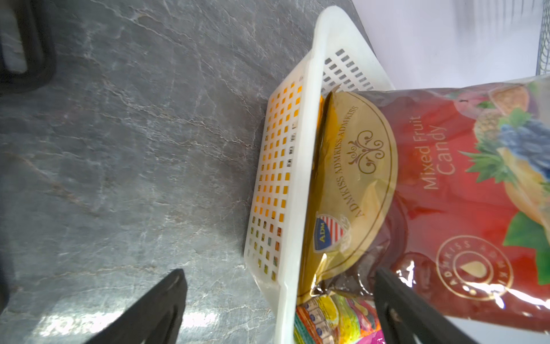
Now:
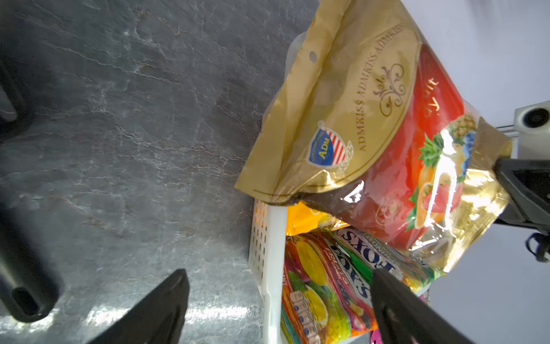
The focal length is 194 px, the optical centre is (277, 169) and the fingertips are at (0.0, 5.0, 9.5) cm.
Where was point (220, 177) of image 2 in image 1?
[219, 159]
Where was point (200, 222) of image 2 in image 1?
[193, 207]
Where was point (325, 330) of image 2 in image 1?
[337, 330]
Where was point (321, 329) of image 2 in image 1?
[333, 329]
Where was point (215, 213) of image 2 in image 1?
[211, 198]
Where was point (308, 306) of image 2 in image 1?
[319, 303]
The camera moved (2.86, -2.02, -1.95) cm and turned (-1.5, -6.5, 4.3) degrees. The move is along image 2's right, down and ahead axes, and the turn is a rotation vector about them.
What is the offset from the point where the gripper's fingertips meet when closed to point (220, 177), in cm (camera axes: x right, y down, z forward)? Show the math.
Match in image 1: (219, 159)
Lens distortion: small
Corrected for the turn = (219, 159) rotated by (1.5, 6.5, -4.3) degrees = (241, 158)
Shift in x = 241 - 220 = 21 px
Pixels from centre = 241 - 277 = -36 px
Depth = (focal length · move right - pixels from centre · move ahead) / shift = (194 · 2.86 - (-36) · (-1.95)) / 21 = (554.84 - 70.2) / 21 = 484.64 / 21 = 23.1 cm
Right of the camera = (x - centre x) · depth / focal length = (220 - 277) · 23.1 / 194 = -6.8 cm
Down from the camera = (y - centre y) · depth / focal length = (177 - 169) · 23.1 / 194 = 1.0 cm
From the fingertips = (right, down, depth) - fingertips = (-6.8, 1.0, 23.1) - (0.0, 5.0, 9.5) = (-6.8, -4.0, 13.6) cm
Between the fingers? no
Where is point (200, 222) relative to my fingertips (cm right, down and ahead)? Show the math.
Match in image 1: (193, 207)
Lens distortion: small
Corrected for the turn = (193, 207) rotated by (1.5, 6.5, -4.3) degrees = (221, 205)
Shift in x = 221 - 200 = 21 px
Pixels from centre = 221 - 277 = -56 px
Depth = (focal length · move right - pixels from centre · move ahead) / shift = (194 · 2.86 - (-56) · (-1.95)) / 21 = (554.84 - 109.2) / 21 = 445.64 / 21 = 21.2 cm
Right of the camera ≈ -8.4 cm
Down from the camera ≈ 5.5 cm
From the fingertips = (right, down, depth) - fingertips = (-8.4, 5.5, 21.2) - (0.0, 5.0, 9.5) = (-8.4, 0.5, 11.7) cm
Between the fingers? no
